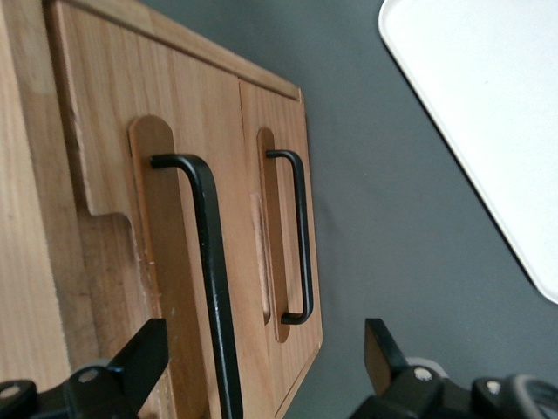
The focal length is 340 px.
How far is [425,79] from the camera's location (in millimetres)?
369

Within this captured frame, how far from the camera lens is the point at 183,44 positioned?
20.8 centimetres

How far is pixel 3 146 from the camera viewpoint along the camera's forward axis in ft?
0.428

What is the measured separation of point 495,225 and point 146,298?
362mm

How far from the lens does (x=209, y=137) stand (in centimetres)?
23.2

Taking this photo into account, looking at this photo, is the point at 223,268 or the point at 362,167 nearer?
the point at 223,268

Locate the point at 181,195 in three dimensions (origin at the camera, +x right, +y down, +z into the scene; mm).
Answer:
(-59, -8, 197)

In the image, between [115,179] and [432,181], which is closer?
[115,179]

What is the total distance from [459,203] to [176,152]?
31.9 cm

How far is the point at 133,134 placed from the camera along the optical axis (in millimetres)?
166

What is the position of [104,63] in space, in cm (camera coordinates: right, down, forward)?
(-8.3, -6.8, 15.4)

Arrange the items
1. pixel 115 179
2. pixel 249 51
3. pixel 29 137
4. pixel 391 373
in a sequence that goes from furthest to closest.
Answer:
pixel 249 51, pixel 115 179, pixel 29 137, pixel 391 373

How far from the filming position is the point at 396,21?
37.0 cm

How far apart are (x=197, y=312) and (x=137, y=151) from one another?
10.2 centimetres

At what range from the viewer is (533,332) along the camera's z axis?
369 mm

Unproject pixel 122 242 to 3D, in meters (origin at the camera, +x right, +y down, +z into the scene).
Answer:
(-0.079, 0.016, 0.164)

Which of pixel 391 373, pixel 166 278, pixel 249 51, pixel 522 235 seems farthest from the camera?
pixel 249 51

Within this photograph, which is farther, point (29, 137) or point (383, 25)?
point (383, 25)

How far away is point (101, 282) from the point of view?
0.153 m

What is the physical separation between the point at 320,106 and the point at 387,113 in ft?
0.272

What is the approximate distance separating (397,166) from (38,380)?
0.371 m

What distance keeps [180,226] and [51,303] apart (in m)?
0.073

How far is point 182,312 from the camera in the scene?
19.2cm
